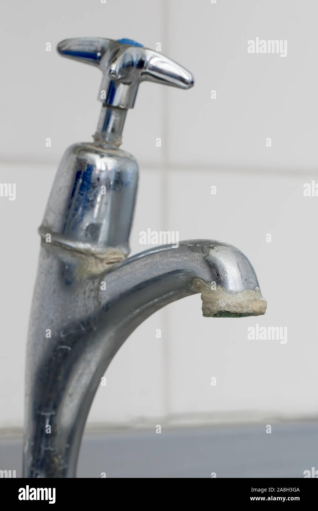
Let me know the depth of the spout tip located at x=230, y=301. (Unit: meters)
0.286 m.
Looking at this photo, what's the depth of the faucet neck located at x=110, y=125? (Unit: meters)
It's roughly 0.325 m from the lens.
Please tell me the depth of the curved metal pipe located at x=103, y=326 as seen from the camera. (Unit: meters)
I'd estimate 0.321 m.
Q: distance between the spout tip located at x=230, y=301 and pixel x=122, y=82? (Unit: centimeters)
Roughly 10.1 cm in a straight line.
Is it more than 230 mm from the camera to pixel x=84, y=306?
Yep.
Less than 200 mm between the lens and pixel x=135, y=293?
Nope.
